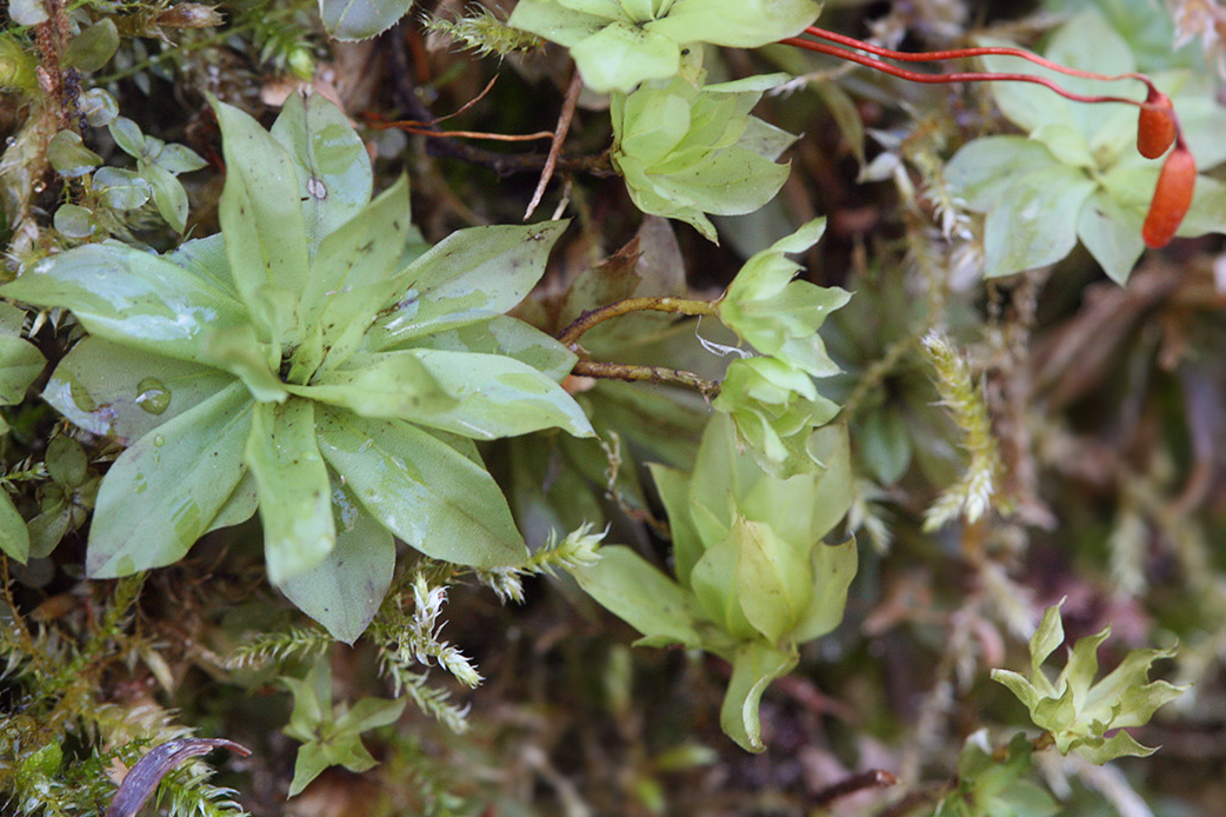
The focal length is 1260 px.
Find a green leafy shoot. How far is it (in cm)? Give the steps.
Pixel: (304, 374)
Endpoints: (2, 290), (581, 413)
Apparent span = sqrt((581 - 2)^2 + (413 - 290)^2) = 592 px
Actual span ≈ 2.2 cm
Depth = focal length * actual span / apparent span = 1260 * 2.2 / 592 = 4.7 cm
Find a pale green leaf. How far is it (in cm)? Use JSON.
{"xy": [131, 297], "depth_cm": 4.5}
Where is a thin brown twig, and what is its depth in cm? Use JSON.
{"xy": [558, 140], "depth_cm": 5.4}
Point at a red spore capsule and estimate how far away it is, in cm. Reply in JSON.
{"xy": [1171, 198], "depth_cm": 5.3}
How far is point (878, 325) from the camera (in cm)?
6.5
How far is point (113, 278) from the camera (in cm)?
4.5
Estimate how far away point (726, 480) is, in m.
0.053
